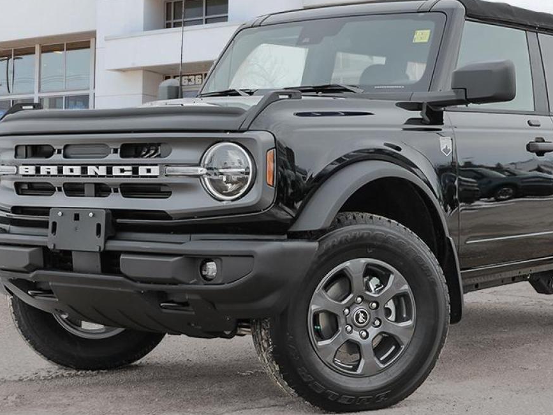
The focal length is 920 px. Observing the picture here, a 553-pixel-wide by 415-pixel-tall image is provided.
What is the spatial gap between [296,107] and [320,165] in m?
0.28

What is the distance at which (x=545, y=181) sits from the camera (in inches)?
211

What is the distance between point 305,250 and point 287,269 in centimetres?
12

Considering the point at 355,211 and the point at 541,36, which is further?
the point at 541,36

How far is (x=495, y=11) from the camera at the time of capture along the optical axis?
5350mm

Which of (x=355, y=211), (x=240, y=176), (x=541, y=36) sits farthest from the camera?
(x=541, y=36)

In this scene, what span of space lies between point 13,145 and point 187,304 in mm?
1245

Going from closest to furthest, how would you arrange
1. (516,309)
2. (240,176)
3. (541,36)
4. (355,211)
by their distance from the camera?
1. (240,176)
2. (355,211)
3. (541,36)
4. (516,309)

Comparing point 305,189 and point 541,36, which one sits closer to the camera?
point 305,189

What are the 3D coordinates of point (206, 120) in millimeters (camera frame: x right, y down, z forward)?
(-289, -362, 3826)

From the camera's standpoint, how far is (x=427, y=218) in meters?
4.57

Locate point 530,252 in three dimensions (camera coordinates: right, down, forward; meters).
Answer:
(1.51, 0.27, 5.39)

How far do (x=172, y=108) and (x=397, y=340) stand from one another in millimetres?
1455

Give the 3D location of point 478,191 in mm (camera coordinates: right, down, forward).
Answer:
(1079, -83, 4852)

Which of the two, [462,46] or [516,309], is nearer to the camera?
[462,46]

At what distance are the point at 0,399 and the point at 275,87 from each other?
216 centimetres

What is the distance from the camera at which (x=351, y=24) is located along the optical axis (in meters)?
5.20

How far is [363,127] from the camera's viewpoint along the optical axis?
4.24 m

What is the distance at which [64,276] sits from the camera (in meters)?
4.02

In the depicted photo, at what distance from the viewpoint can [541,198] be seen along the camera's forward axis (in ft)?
17.5

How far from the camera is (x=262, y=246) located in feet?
12.2

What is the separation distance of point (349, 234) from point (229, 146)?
26.0 inches

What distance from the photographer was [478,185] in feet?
15.9
